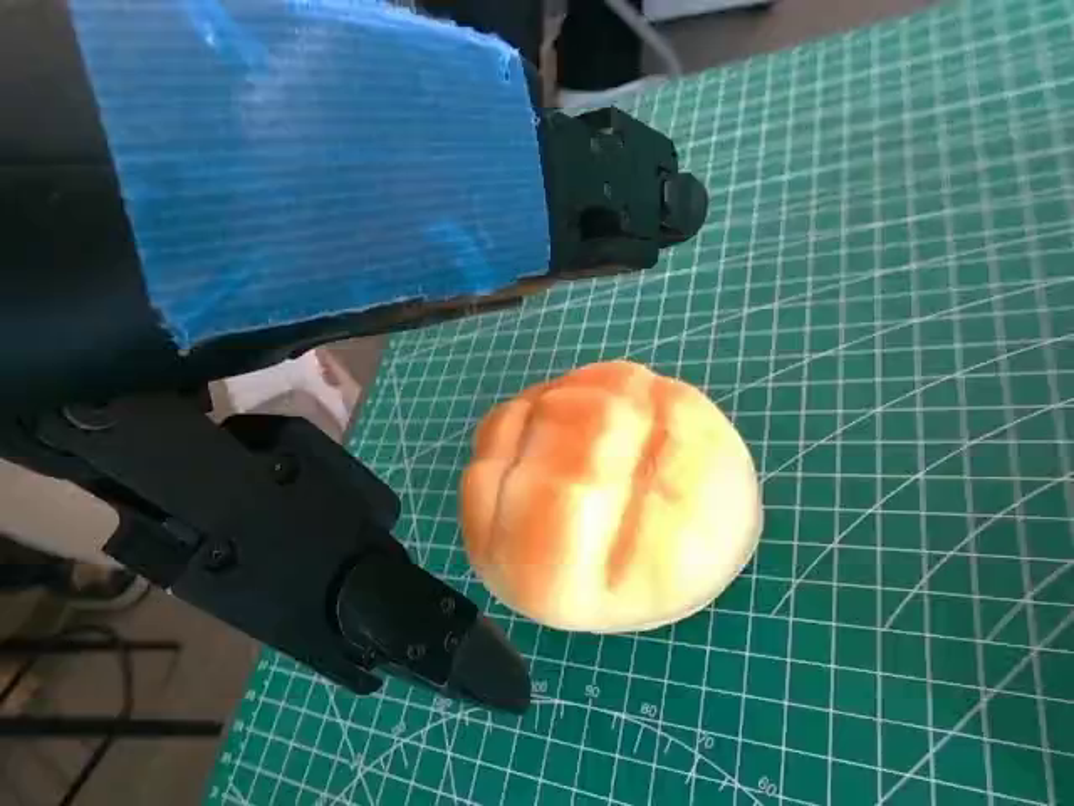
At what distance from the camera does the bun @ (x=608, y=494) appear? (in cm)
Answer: 15.1cm, roughly.
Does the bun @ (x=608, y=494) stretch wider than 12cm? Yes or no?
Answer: no
